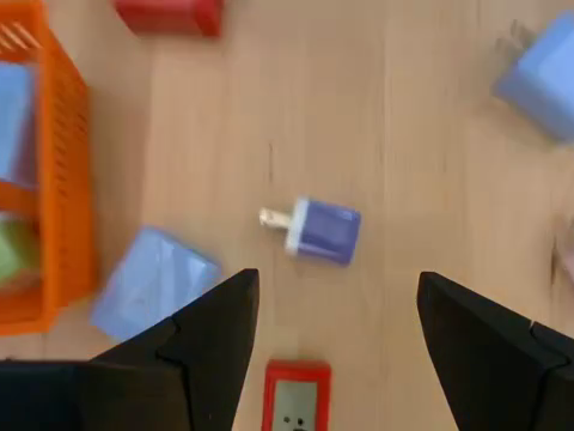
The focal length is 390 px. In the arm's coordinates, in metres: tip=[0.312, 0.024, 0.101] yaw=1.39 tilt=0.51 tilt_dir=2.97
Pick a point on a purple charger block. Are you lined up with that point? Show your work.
Purple charger block: at (322, 231)
Where the gripper would land: (321, 285)
Gap right in the image ≈ -0.001 m
Gap up in the image ≈ 0.027 m
Image right, in the arm's axes = (cos(yaw), sin(yaw)) = (cos(1.39), sin(1.39)) = (0.180, 0.984)
Image up, in the arm's axes = (-sin(yaw), cos(yaw)) = (-0.984, 0.180)
Move = gap right · image right + gap up · image up = -0.001 · (0.180, 0.984) + 0.027 · (-0.984, 0.180) = (-0.027, 0.004) m
New position = tip + move = (0.312, 0.024) + (-0.027, 0.004) = (0.285, 0.028) m
Distance to move = √((-0.027)² + 0.004²) = 0.027 m
Lined up (within 0.02 m)? 0.027 ≥ 0.02, so no
